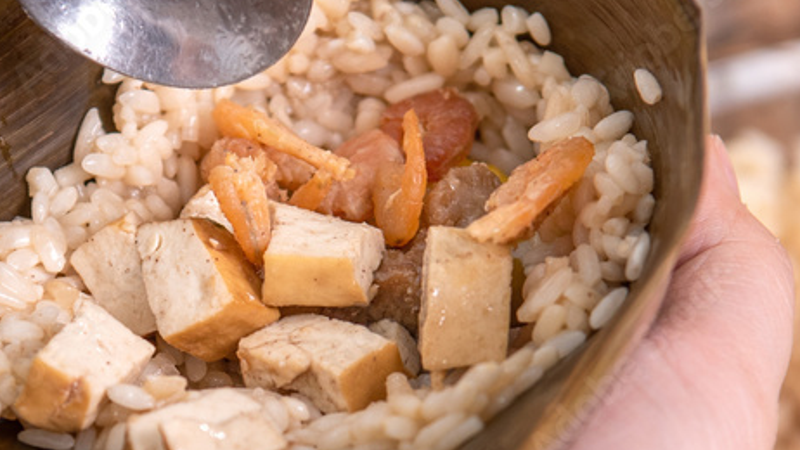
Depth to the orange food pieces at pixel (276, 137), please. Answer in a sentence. The estimated depth of the orange food pieces at pixel (276, 137) from the camera is 21cm.
